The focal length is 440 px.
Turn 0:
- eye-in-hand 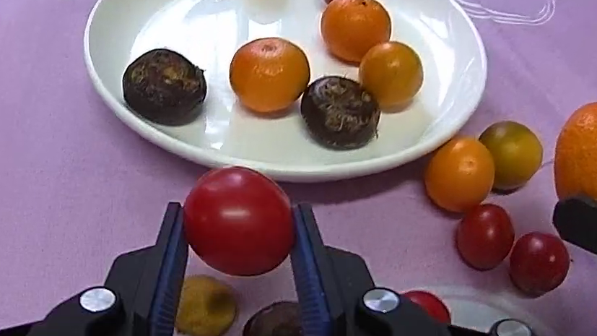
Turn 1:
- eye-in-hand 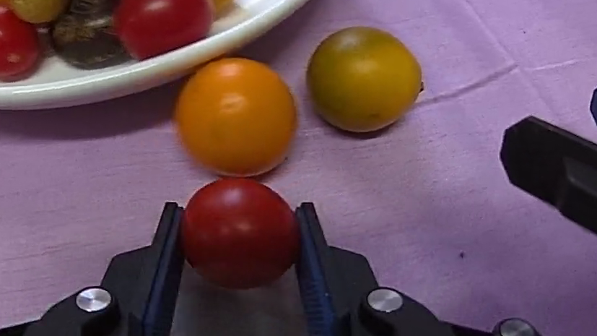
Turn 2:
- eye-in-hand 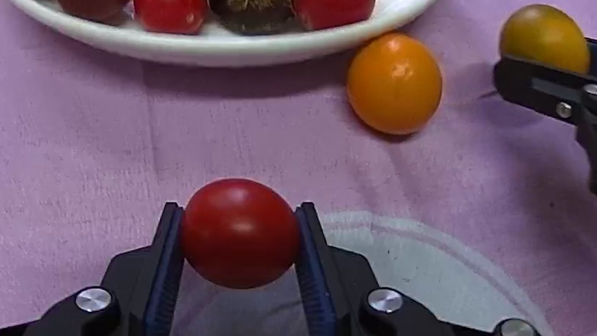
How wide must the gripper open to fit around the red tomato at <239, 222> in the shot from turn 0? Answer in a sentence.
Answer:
A gripper closing on the red tomato at <239, 222> in the shot from turn 0 needs an opening of about 1.1 inches.
